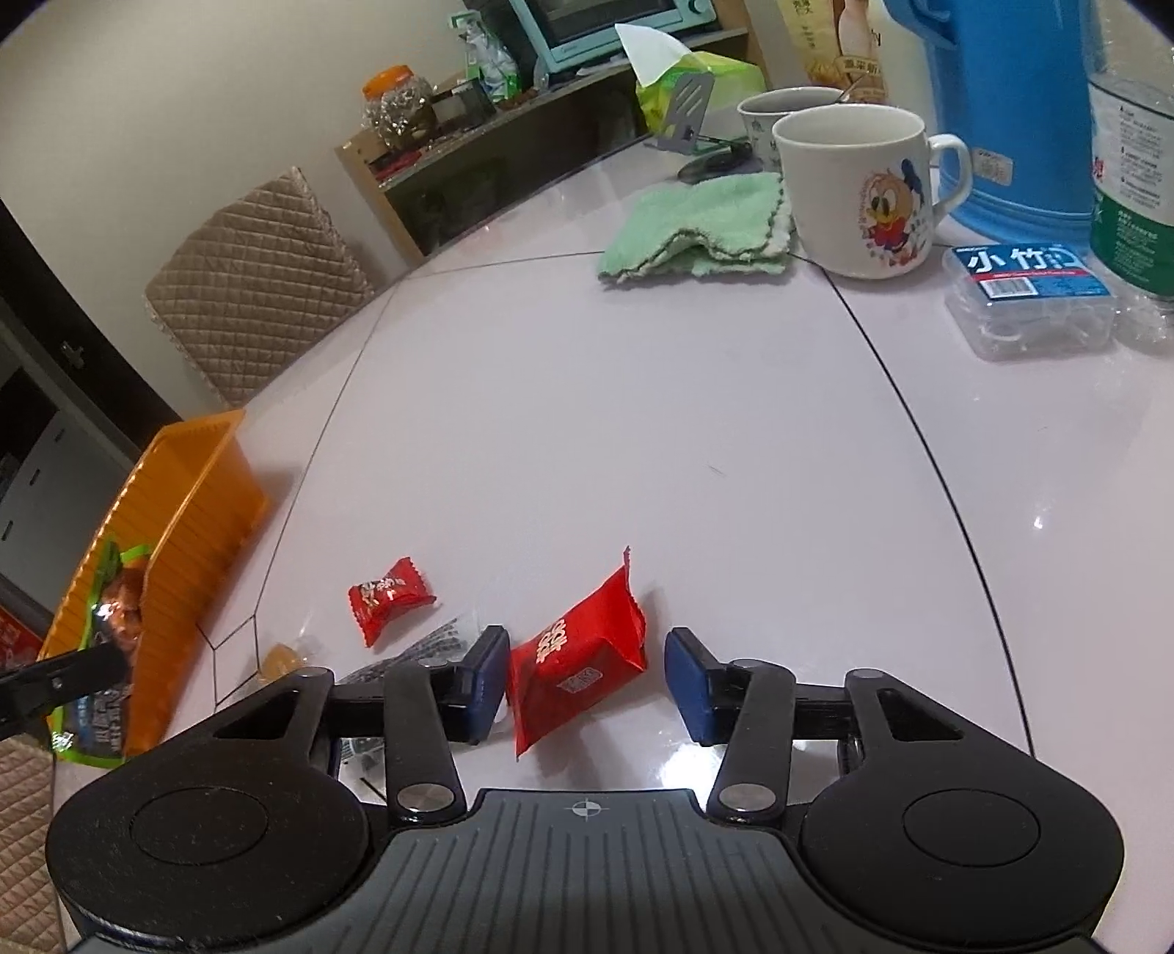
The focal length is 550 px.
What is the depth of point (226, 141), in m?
0.843
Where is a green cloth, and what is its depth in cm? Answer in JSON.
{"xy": [731, 223], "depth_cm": 29.5}
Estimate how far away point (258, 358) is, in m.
0.998
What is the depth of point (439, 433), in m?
0.320
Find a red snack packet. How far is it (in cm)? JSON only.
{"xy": [593, 650], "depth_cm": 15.9}
